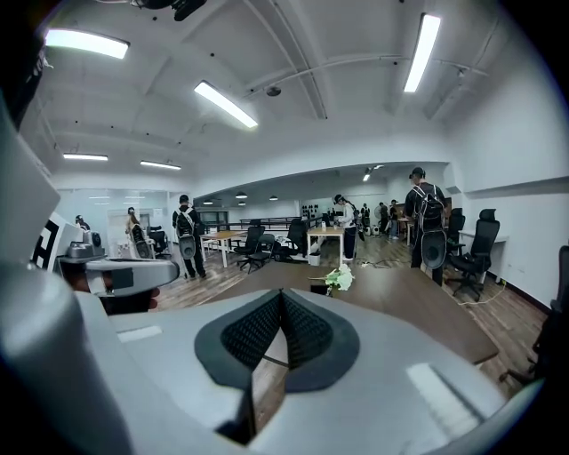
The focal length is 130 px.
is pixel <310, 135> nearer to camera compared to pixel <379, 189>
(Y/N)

Y.

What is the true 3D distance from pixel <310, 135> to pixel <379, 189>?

Around 3.77 m.

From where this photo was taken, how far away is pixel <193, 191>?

Around 5.29 m.

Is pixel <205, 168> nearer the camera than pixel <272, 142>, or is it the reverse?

Pixel <272, 142>.

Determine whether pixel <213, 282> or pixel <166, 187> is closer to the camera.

Pixel <213, 282>.

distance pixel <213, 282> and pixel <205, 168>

Around 4.49 m.

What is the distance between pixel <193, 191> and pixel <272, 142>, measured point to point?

Around 4.20 m.

